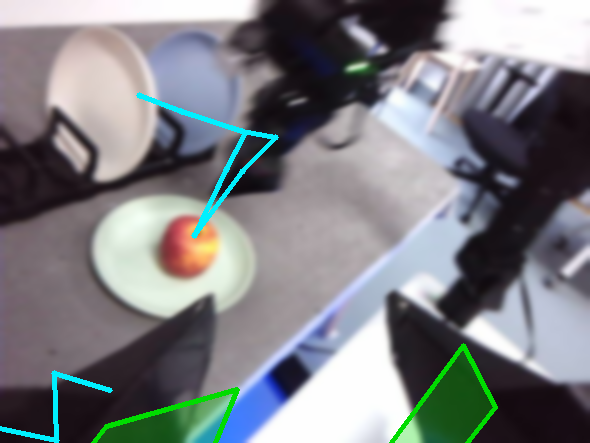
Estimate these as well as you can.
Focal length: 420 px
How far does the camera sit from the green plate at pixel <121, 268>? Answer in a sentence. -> The depth of the green plate at pixel <121, 268> is 522 millimetres.
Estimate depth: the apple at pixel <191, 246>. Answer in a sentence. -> The apple at pixel <191, 246> lies at roughly 517 millimetres from the camera.
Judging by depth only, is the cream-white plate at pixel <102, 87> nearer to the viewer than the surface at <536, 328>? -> Yes
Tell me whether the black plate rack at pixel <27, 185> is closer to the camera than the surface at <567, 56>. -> No
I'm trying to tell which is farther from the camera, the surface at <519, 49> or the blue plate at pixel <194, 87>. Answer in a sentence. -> From the camera's viewpoint, the farther of the surface at <519, 49> and the blue plate at pixel <194, 87> is the blue plate at pixel <194, 87>.
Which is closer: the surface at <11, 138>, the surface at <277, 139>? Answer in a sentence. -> Comparing how far the surface at <11, 138> and the surface at <277, 139> are from the camera, the nearer is the surface at <277, 139>.
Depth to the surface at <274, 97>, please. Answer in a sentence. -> The estimated depth of the surface at <274, 97> from the camera is 402 millimetres.
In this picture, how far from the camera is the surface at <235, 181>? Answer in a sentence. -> The distance between the lens and the surface at <235, 181> is 459 millimetres.
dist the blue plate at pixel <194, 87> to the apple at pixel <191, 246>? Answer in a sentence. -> The actual distance between the blue plate at pixel <194, 87> and the apple at pixel <191, 246> is close to 306 millimetres.
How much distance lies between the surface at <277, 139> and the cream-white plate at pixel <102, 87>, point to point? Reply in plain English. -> Straight-line distance, the surface at <277, 139> to the cream-white plate at pixel <102, 87>: 326 millimetres.
